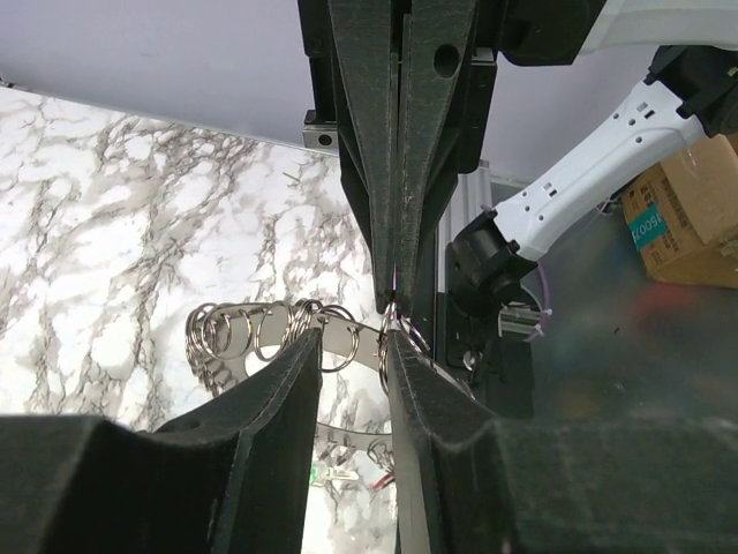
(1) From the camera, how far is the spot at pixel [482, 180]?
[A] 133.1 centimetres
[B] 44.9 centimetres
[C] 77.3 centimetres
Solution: [C] 77.3 centimetres
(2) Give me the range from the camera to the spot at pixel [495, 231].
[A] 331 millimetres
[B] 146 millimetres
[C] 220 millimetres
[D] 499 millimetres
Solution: [D] 499 millimetres
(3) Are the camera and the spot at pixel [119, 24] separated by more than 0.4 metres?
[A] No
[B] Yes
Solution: [B] Yes
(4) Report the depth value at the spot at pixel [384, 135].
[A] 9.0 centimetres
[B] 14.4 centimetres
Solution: [B] 14.4 centimetres
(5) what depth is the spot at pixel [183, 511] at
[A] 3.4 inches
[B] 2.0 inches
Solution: [B] 2.0 inches
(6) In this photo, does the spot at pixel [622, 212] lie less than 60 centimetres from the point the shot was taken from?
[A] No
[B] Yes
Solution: [A] No
